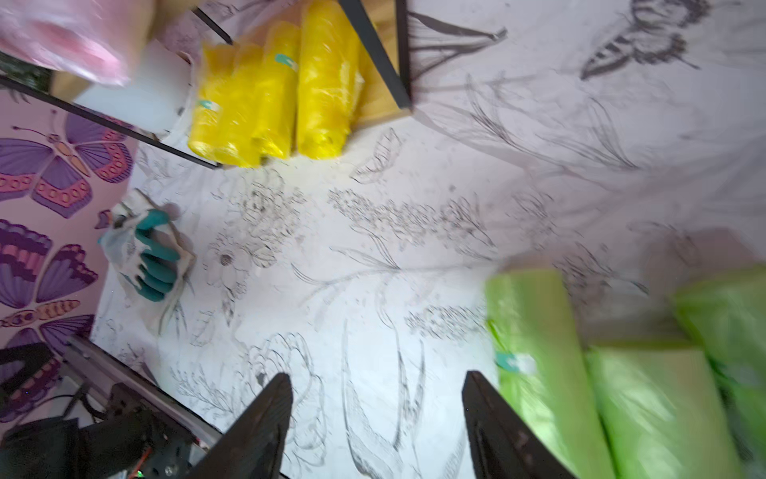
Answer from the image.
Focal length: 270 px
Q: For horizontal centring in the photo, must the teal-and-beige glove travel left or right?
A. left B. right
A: B. right
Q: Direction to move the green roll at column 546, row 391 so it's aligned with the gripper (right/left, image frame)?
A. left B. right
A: A. left
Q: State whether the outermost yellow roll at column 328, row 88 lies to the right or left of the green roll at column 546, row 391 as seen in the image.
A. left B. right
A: A. left
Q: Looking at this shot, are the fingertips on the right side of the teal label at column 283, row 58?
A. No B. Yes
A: B. Yes
